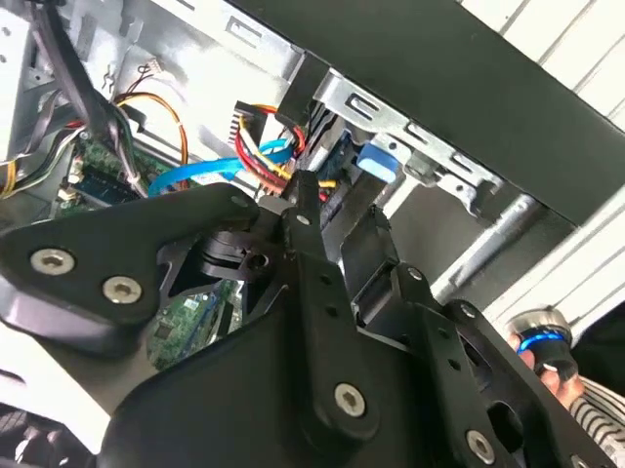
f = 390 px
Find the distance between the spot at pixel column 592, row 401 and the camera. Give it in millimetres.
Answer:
The distance from the camera to the spot at pixel column 592, row 401 is 664mm.
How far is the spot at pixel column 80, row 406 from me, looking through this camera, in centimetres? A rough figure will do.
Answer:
Seen from the camera, the spot at pixel column 80, row 406 lies at a depth of 6cm.
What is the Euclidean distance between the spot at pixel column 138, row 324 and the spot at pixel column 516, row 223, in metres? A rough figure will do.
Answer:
The spot at pixel column 138, row 324 and the spot at pixel column 516, row 223 are 0.15m apart.
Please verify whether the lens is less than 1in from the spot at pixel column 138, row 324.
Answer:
no
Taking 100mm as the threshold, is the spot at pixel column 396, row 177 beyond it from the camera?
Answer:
yes
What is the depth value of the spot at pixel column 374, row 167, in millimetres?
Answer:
Seen from the camera, the spot at pixel column 374, row 167 lies at a depth of 157mm.
